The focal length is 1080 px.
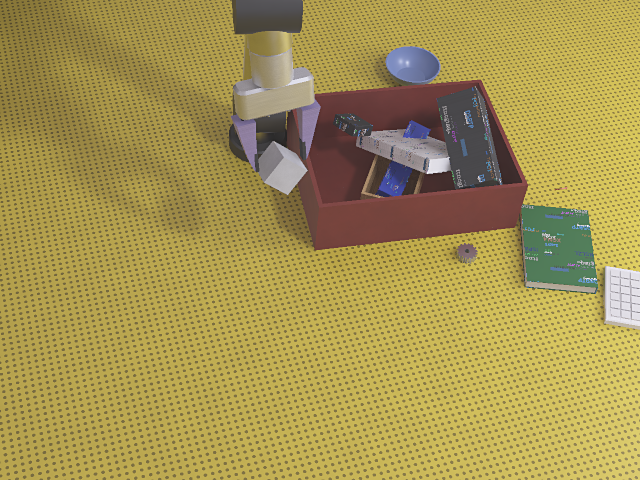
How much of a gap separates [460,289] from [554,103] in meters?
0.584

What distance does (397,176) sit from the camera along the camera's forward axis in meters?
2.102

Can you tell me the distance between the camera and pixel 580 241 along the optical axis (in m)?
2.077

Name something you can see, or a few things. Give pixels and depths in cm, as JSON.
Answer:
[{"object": "gear", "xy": [466, 253], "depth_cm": 204.3}, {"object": "box", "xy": [469, 140], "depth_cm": 203.1}]

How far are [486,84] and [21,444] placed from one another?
4.133 feet

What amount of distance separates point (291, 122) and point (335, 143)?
0.130 meters

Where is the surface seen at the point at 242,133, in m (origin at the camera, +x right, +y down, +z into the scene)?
(-0.123, -0.168, 1.715)

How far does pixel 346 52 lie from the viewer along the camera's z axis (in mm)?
2425

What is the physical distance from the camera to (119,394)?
1.809 metres

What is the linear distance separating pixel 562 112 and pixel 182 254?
90.0 cm

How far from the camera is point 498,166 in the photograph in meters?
2.065

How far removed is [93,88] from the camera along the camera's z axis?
7.516 ft

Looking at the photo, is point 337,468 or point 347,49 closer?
point 337,468

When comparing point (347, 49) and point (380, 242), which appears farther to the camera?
point (347, 49)

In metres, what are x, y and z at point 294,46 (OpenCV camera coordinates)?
(-0.057, -0.433, 2.426)

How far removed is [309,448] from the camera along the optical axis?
176.7 centimetres

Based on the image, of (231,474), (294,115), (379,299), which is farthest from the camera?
(294,115)

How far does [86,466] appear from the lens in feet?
5.639
